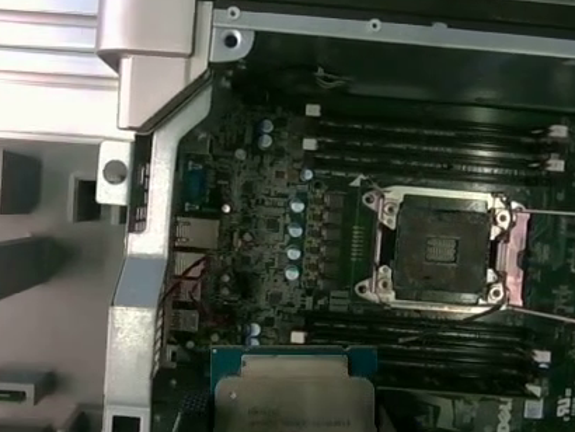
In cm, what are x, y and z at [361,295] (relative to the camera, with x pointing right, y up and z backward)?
(4.6, -4.9, -35.2)

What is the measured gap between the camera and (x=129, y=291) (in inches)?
7.81

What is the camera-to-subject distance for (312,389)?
0.151 meters

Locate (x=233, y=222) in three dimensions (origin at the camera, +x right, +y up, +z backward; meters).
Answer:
(-0.034, -0.004, -0.347)

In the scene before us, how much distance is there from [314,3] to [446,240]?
203 mm

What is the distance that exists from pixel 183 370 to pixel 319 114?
0.571 feet

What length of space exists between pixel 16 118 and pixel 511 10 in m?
0.301

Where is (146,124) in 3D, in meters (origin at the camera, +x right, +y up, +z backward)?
(-0.051, 0.033, -0.199)

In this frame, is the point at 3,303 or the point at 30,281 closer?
the point at 30,281

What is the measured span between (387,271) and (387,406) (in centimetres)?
20.9

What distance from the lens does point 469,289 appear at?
35.3cm

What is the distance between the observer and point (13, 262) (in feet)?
0.970

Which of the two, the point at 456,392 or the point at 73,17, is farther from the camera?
the point at 73,17

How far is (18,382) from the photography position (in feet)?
1.094

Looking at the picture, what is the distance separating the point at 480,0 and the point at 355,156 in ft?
0.515

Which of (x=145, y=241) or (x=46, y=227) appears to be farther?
(x=46, y=227)

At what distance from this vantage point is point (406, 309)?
353 millimetres

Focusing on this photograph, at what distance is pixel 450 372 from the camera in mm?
353

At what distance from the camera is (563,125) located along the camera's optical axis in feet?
1.164

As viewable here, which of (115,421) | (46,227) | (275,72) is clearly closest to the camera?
(115,421)

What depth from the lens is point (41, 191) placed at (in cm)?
35.1

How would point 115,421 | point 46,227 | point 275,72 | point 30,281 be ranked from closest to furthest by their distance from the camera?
point 115,421
point 275,72
point 30,281
point 46,227

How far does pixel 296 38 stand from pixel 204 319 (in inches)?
7.69
